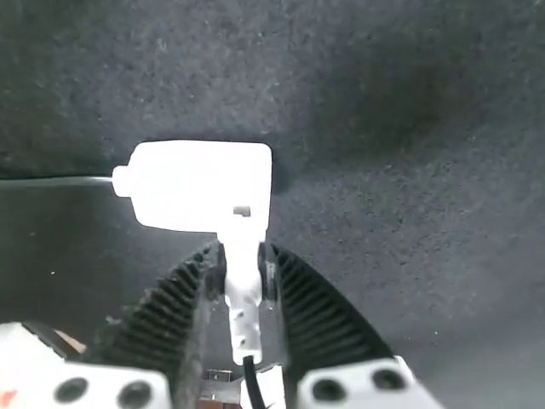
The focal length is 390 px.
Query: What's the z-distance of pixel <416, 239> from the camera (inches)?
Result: 6.9
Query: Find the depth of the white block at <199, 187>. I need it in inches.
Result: 5.3
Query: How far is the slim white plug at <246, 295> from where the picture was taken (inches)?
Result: 5.0
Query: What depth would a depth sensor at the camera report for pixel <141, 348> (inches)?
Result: 3.3
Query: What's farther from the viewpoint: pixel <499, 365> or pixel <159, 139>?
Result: pixel <499, 365>
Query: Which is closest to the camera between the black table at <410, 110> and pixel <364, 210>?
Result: black table at <410, 110>
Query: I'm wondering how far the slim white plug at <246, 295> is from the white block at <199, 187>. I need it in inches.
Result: 1.6
